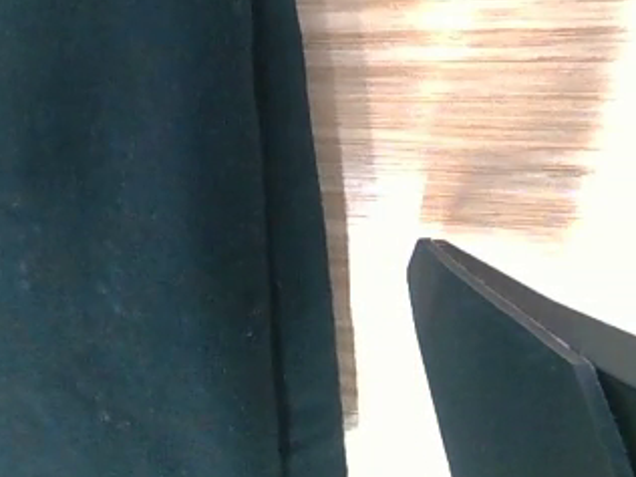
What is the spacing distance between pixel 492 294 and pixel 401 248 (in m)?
0.051

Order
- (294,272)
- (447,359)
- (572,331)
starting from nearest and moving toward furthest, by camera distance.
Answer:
(572,331)
(447,359)
(294,272)

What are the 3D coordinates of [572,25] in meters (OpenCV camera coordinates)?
(0.042, -0.036, 0.138)

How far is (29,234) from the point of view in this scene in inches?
6.26

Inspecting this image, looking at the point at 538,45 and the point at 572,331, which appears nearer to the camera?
the point at 572,331

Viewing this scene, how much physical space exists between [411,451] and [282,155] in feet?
0.270

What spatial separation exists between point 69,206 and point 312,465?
2.94 inches

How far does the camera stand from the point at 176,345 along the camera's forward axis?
0.158m

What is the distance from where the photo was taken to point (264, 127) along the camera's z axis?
0.144 m

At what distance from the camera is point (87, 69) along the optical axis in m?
0.140

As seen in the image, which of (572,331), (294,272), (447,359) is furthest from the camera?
(294,272)

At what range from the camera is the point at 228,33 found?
133 millimetres

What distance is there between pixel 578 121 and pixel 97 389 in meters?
0.110

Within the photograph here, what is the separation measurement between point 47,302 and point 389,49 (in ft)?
0.288

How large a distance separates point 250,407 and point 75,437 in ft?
0.147

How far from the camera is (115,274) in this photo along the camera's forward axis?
0.509ft

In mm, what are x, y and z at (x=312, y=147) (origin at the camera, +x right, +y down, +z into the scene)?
(-1, -18, 152)

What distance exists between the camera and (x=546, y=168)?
0.151 m

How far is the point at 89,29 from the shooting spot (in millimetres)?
137

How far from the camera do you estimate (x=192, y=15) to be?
0.132 metres

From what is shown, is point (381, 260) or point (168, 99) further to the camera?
point (381, 260)

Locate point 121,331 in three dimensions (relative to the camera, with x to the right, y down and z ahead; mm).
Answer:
(-40, 19, 161)
